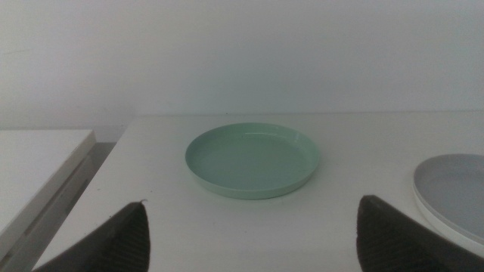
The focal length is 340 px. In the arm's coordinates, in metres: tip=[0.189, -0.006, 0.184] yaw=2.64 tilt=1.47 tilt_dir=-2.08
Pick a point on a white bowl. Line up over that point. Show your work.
White bowl: at (443, 221)
Where the gripper would land: below the picture
Error right in the picture ≈ 0.196 m
Error up in the picture ≈ 0.167 m
Picture right, in the arm's axes = (cos(yaw), sin(yaw)) = (cos(2.64), sin(2.64)) = (-0.877, 0.481)
Picture up, in the arm's axes = (-sin(yaw), cos(yaw)) = (-0.481, -0.877)
Move = error right · picture right + error up · picture up = 0.196 · (-0.877, 0.481) + 0.167 · (-0.481, -0.877) = (-0.252, -0.052) m
New position = tip + move = (0.189, -0.006) + (-0.252, -0.052) = (-0.063, -0.058) m
Distance to move = √((-0.252)² + (-0.052)²) = 0.257 m
Lined up already (within 0.02 m)? 0.257 ≥ 0.02, so no
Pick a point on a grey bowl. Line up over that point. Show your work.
Grey bowl: at (457, 181)
Where the gripper would land: below the picture
Error right in the picture ≈ 0.265 m
Error up in the picture ≈ 0.255 m
Picture right, in the arm's axes = (cos(yaw), sin(yaw)) = (cos(2.64), sin(2.64)) = (-0.877, 0.481)
Picture up, in the arm's axes = (-sin(yaw), cos(yaw)) = (-0.481, -0.877)
Move = error right · picture right + error up · picture up = 0.265 · (-0.877, 0.481) + 0.255 · (-0.481, -0.877) = (-0.355, -0.096) m
New position = tip + move = (0.189, -0.006) + (-0.355, -0.096) = (-0.166, -0.102) m
Distance to move = √((-0.355)² + (-0.096)²) = 0.368 m
Lined up already (within 0.02 m)? 0.368 ≥ 0.02, so no
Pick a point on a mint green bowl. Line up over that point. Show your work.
Mint green bowl: at (252, 159)
Where the gripper would land: below the picture
Error right in the picture ≈ 0.012 m
Error up in the picture ≈ 0.320 m
Picture right, in the arm's axes = (cos(yaw), sin(yaw)) = (cos(2.64), sin(2.64)) = (-0.877, 0.481)
Picture up, in the arm's axes = (-sin(yaw), cos(yaw)) = (-0.481, -0.877)
Move = error right · picture right + error up · picture up = 0.012 · (-0.877, 0.481) + 0.320 · (-0.481, -0.877) = (-0.164, -0.275) m
New position = tip + move = (0.189, -0.006) + (-0.164, -0.275) = (0.025, -0.281) m
Distance to move = √((-0.164)² + (-0.275)²) = 0.320 m
Lined up already (within 0.02 m)? 0.320 ≥ 0.02, so no
